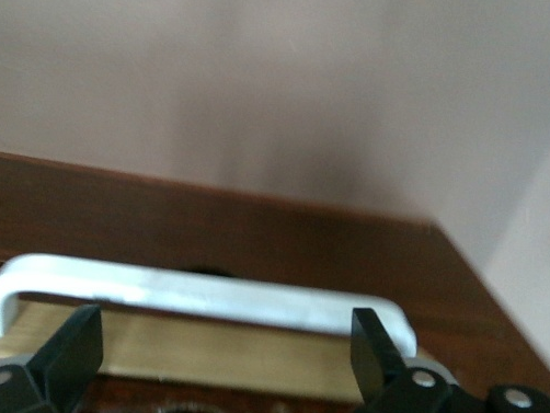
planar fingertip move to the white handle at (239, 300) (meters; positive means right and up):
[+0.005, +0.016]
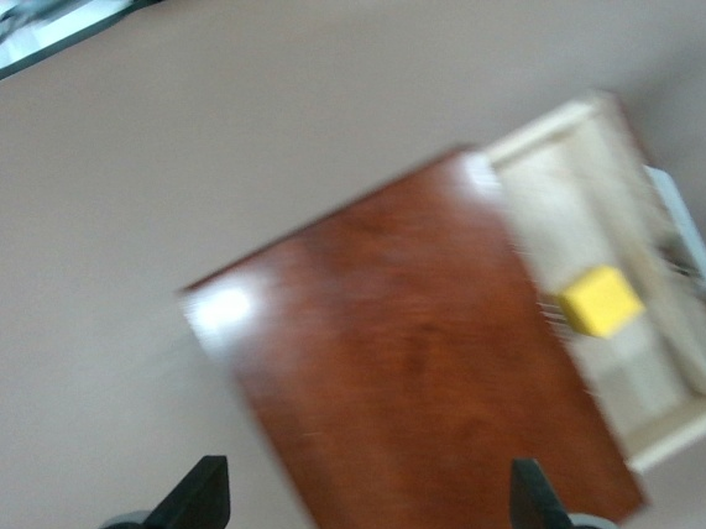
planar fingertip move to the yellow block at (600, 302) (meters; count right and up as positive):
[+0.197, +0.037]
